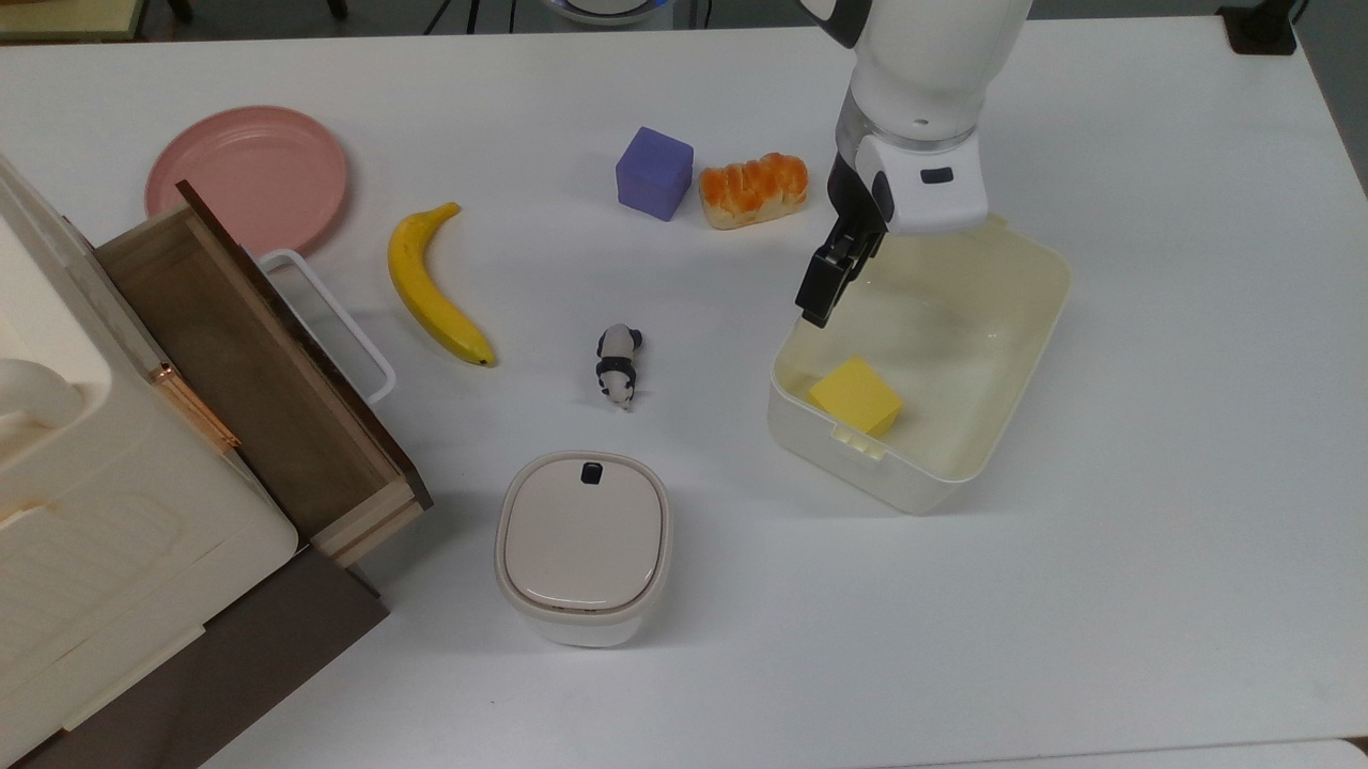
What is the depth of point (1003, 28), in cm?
53.5
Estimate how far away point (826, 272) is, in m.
0.70
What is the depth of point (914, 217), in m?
0.61
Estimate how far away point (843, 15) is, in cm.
58.6
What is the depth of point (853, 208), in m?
0.69
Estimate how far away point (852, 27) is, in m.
0.59
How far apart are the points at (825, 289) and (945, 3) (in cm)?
24.1
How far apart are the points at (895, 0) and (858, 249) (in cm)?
21.0
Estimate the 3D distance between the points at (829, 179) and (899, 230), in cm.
10.8
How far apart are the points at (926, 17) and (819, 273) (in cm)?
21.7
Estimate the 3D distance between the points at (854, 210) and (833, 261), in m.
0.04
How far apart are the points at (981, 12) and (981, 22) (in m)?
0.007
